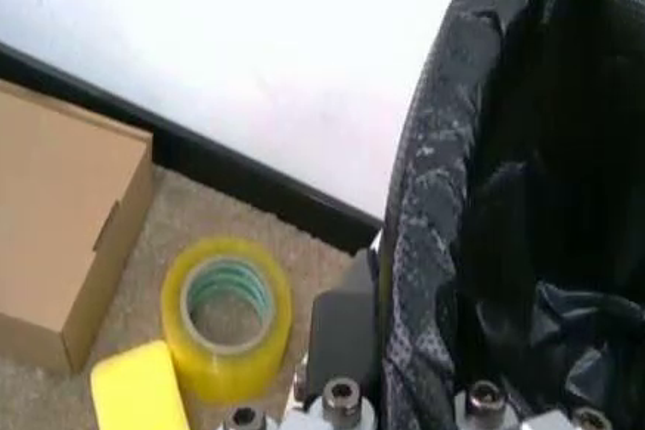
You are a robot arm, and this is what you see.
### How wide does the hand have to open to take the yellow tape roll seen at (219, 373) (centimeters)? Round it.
approx. 12 cm

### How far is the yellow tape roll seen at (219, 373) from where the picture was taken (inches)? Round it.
approx. 17 in

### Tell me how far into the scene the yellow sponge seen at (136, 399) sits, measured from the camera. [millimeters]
approx. 398 mm

